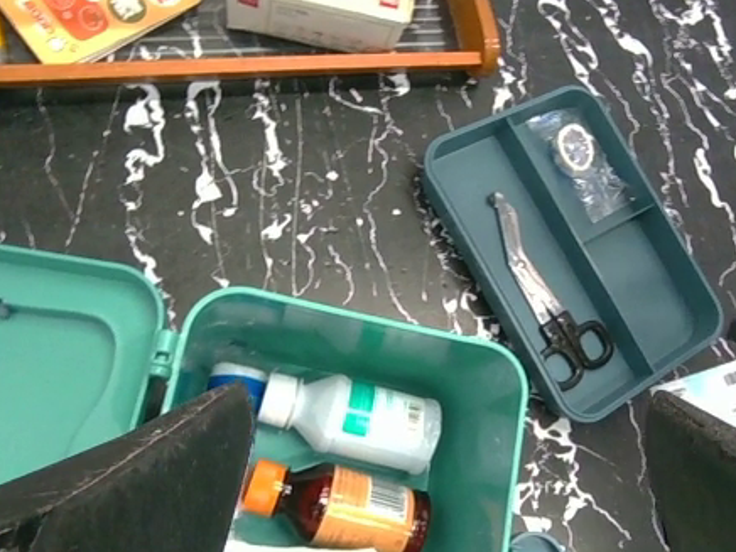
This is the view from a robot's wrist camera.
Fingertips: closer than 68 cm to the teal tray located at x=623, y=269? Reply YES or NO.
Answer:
YES.
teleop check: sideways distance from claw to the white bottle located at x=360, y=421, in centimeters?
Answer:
Left: 4.9 cm.
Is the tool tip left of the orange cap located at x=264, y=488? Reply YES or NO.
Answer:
NO.
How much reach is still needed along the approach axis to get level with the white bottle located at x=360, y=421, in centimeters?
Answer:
11.0 cm.
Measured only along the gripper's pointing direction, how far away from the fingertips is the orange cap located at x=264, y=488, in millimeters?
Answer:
74 mm.
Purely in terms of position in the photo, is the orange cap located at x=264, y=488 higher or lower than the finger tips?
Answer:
Lower.
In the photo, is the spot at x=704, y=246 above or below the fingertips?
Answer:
Above.
